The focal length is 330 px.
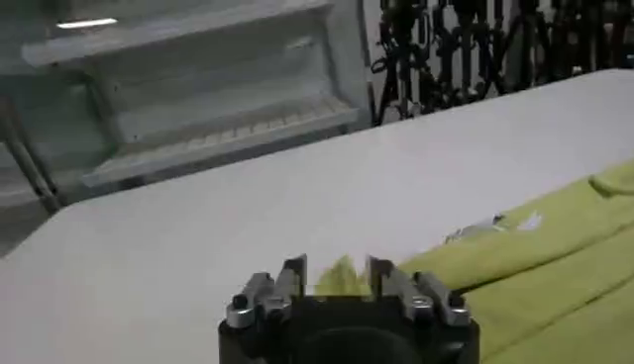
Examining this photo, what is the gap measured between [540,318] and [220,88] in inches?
52.87

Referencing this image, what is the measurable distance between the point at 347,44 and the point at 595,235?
3.038 ft

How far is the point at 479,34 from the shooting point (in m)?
1.26

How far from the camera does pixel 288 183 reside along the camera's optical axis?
0.50m

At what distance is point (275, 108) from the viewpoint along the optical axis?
1337 mm

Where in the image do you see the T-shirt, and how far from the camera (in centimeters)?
(535,257), 26.8 centimeters

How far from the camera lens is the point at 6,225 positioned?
1.31 m

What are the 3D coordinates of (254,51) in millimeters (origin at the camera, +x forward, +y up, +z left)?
(1316, 543, 258)

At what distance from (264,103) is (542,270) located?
1285 mm

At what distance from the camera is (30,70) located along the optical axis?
94.0 centimetres

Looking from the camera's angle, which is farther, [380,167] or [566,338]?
[380,167]

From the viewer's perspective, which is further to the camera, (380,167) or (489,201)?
(380,167)

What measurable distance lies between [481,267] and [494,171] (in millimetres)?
190

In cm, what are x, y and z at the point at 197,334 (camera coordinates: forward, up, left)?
(26.3, -12.0, 9.7)

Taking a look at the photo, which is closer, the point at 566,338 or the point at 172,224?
the point at 566,338

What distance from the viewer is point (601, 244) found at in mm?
268

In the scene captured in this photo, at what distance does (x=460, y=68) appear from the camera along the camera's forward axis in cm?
127.5

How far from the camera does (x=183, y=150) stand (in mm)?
1059
